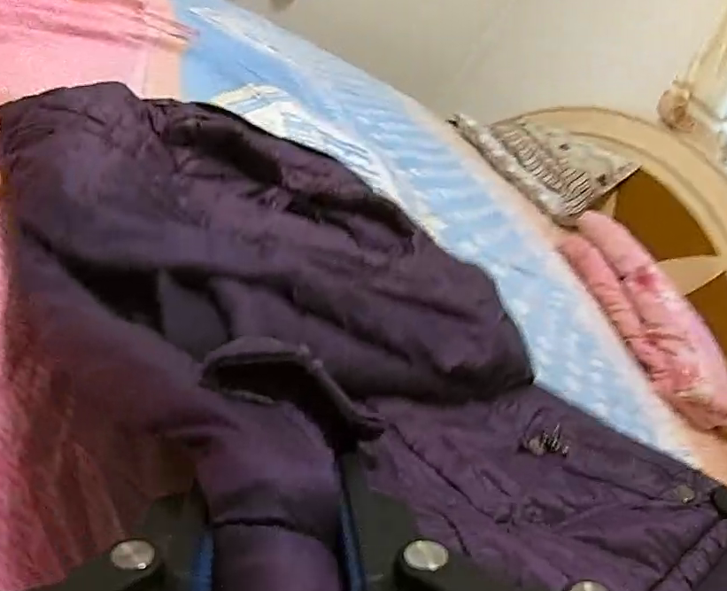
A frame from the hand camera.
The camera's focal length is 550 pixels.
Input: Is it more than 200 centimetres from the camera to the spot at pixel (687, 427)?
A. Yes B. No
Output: B. No
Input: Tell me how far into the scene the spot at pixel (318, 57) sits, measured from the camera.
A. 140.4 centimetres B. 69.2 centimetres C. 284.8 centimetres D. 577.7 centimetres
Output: A. 140.4 centimetres
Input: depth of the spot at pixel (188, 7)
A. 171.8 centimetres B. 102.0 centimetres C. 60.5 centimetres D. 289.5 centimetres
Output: B. 102.0 centimetres
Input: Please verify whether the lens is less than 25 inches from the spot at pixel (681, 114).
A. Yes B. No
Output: B. No
